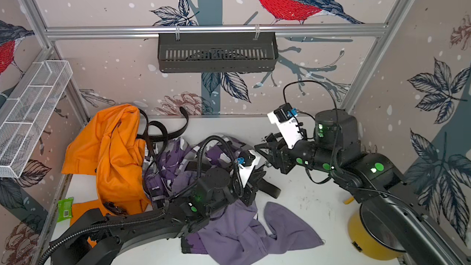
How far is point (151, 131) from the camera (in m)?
1.191
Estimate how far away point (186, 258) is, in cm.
84.3
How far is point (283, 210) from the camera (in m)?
0.927
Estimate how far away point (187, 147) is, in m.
1.033
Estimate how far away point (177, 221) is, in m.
0.567
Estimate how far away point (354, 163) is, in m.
0.482
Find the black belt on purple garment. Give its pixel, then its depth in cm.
(249, 199), 66.5 cm
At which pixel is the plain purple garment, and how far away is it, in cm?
(232, 236), 83.6 cm
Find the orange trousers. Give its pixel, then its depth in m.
(110, 148), 0.964 m
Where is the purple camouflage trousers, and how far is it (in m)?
(171, 166), 0.975 m
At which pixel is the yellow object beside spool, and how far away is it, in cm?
(361, 241), 83.5 cm
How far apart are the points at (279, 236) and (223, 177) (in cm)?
37.6
